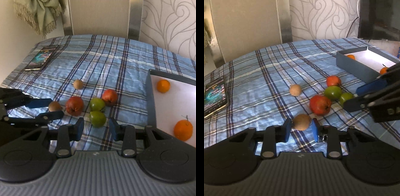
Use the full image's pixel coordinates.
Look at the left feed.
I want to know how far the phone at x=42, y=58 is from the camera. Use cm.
34.5 cm.
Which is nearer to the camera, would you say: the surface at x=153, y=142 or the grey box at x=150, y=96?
The surface at x=153, y=142 is closer to the camera.
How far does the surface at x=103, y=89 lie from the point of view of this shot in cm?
That's 25.1 cm.
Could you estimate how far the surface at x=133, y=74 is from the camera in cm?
Close to 28.5 cm.
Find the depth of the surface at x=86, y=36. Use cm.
I'd estimate 40.4 cm.
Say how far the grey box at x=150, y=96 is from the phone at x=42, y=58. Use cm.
Around 36.1 cm.
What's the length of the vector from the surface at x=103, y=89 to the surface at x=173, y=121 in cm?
It comes to 17.1 cm.
